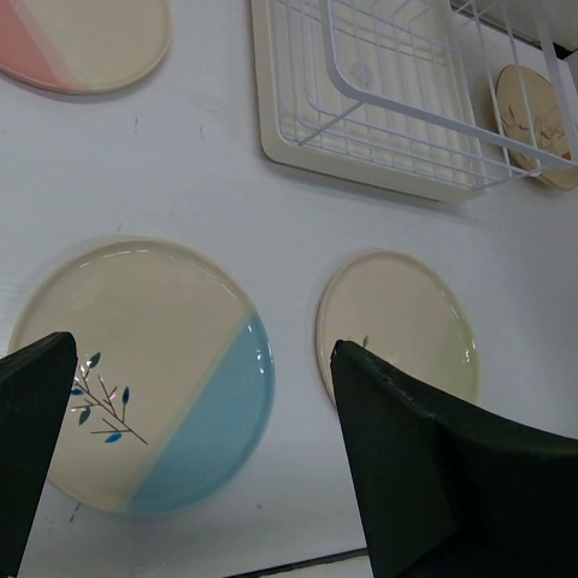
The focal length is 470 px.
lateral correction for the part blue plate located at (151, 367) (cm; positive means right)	-5
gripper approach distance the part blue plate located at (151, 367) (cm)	10
